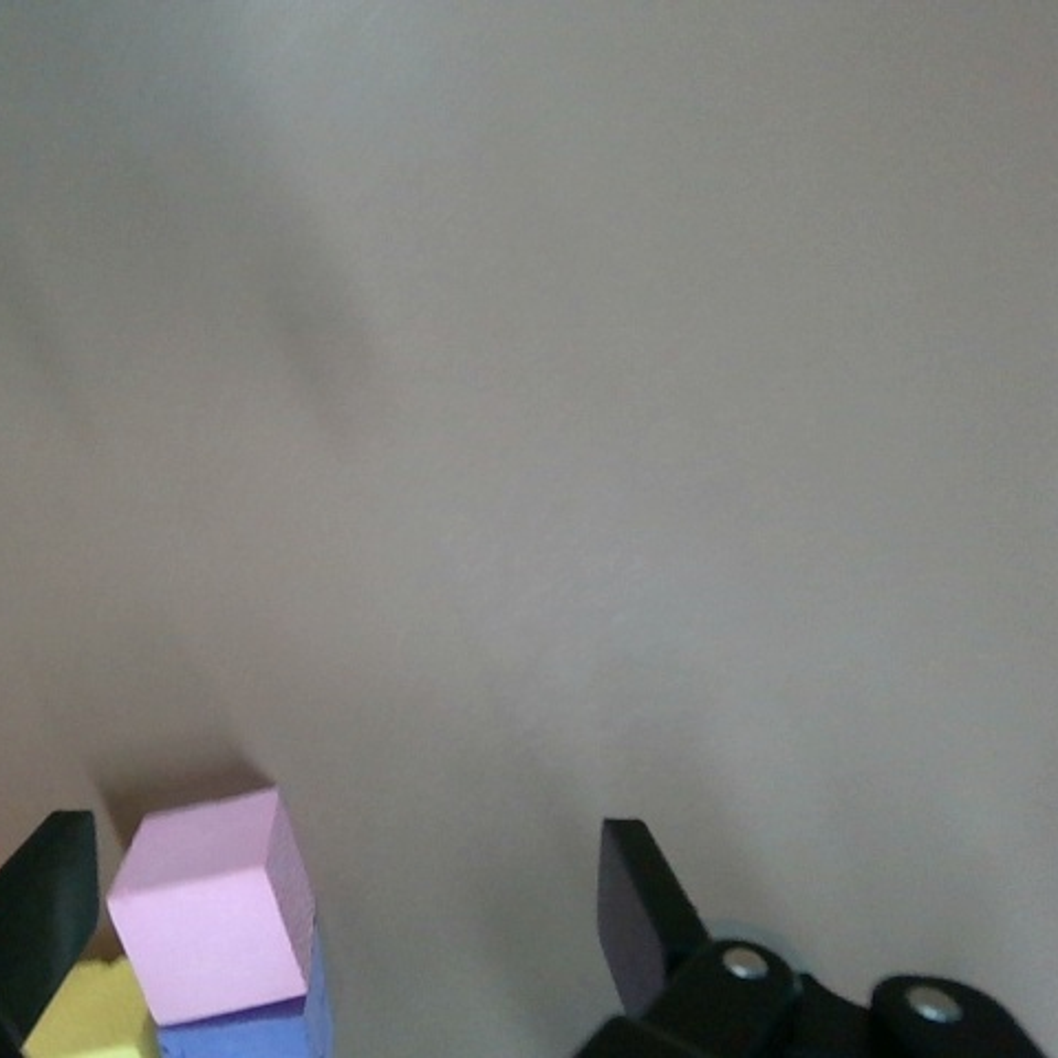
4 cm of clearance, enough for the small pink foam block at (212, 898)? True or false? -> false
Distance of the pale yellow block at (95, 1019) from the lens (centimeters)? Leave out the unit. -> 36.7
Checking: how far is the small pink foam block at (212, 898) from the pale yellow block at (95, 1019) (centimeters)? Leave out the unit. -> 10.5
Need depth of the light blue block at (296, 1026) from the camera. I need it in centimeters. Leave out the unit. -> 33.3
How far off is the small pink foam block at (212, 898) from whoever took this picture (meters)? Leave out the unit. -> 0.321
